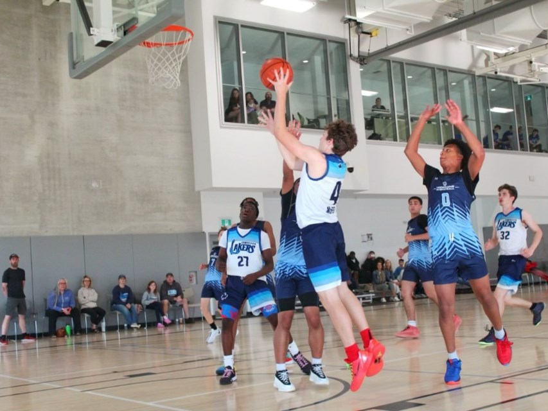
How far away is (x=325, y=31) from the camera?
19441 mm

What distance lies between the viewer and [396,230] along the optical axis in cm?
2237

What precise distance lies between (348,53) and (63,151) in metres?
8.78

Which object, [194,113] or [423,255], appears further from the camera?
[194,113]

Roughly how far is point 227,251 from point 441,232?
1.99 m

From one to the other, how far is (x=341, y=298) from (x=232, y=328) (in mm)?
1589

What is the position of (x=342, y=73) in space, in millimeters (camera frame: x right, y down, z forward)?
(2037, -3947, 19790)

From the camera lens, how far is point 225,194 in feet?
59.5

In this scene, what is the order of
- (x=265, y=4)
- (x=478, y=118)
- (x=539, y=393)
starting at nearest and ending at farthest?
(x=539, y=393), (x=265, y=4), (x=478, y=118)

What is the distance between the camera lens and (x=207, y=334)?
1275 cm

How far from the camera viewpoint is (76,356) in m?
9.69

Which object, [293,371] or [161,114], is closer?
[293,371]

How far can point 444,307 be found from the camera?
5001mm

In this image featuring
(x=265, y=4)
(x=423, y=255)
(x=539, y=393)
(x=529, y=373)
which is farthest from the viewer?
(x=265, y=4)

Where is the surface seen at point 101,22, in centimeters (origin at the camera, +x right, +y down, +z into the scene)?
(-249, -264, 965)

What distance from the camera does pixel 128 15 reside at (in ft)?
31.2

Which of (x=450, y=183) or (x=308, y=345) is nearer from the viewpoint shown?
(x=450, y=183)

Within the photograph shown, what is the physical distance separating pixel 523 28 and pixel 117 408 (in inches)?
625

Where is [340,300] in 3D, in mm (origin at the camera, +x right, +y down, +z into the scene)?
(458, 660, 4581)

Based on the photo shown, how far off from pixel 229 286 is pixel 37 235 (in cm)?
1103

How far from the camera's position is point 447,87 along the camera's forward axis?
22.4 metres

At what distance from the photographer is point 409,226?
8.95 m

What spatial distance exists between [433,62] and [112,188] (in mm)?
11722
